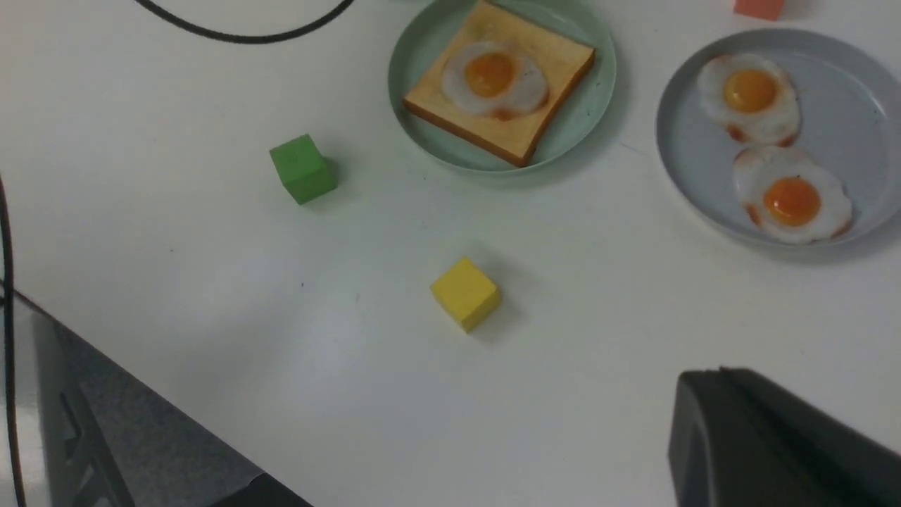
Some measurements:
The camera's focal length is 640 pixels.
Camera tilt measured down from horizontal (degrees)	66
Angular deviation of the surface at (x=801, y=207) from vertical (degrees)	83
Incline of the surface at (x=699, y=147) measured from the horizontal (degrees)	1
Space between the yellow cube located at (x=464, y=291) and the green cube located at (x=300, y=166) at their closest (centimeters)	13.1
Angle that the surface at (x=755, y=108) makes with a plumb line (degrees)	79
